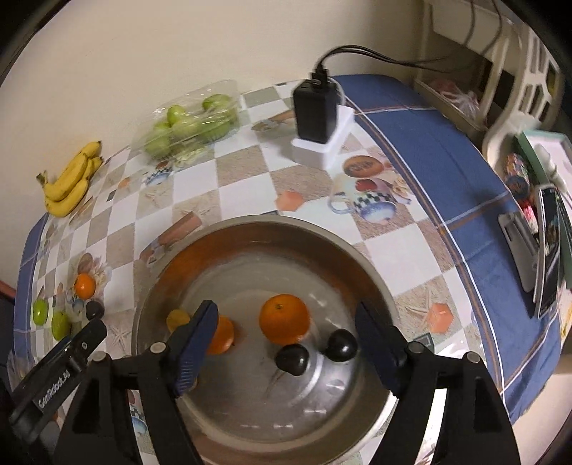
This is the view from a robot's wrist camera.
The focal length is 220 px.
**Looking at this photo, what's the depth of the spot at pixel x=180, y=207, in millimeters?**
around 256 mm

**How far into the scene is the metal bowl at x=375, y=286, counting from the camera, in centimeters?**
around 15.6 cm

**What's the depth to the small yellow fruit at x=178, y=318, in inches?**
around 7.0 in

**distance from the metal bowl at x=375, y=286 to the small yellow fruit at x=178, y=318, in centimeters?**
around 17.3 cm

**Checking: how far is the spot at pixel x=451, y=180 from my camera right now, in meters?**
around 0.224 m

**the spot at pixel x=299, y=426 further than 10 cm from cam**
yes

